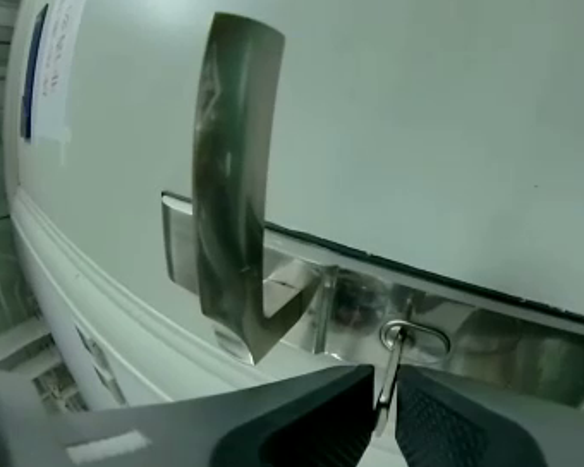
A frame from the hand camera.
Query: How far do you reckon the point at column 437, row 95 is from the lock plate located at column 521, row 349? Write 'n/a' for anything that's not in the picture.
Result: 14.1 cm
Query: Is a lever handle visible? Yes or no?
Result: yes
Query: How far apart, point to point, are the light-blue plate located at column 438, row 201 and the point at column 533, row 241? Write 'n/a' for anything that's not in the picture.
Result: n/a
